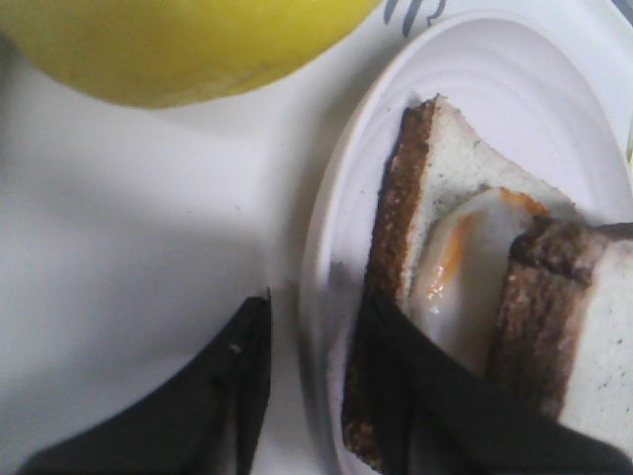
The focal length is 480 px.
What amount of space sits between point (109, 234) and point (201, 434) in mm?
62

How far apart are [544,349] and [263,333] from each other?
66 mm

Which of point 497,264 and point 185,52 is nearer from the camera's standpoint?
point 185,52

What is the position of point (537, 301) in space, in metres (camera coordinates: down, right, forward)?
(0.021, 0.053, 0.117)

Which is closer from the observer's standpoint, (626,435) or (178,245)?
(178,245)

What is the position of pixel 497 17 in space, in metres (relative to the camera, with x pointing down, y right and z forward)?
(-0.068, 0.062, 0.168)

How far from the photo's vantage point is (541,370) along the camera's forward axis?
115 mm

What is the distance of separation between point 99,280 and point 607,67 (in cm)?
29.2

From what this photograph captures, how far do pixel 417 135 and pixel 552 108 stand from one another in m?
0.090

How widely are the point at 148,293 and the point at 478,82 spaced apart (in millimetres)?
143

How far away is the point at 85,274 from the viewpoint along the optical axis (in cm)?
10.6

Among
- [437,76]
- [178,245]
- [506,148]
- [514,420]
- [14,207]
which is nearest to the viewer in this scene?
[514,420]

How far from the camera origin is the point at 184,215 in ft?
0.394

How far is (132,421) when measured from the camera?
6.4 cm

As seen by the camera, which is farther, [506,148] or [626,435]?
[506,148]

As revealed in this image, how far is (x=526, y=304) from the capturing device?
0.119m

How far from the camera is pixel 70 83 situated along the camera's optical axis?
0.271 feet

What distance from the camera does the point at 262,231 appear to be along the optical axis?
13.5 centimetres

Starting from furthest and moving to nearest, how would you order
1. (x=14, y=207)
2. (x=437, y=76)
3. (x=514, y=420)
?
(x=437, y=76) → (x=14, y=207) → (x=514, y=420)

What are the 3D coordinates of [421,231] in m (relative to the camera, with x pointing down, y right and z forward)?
(0.005, 0.031, 0.143)

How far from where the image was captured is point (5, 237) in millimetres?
96

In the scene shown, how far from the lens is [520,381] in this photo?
11.9cm

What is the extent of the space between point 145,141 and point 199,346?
0.052m
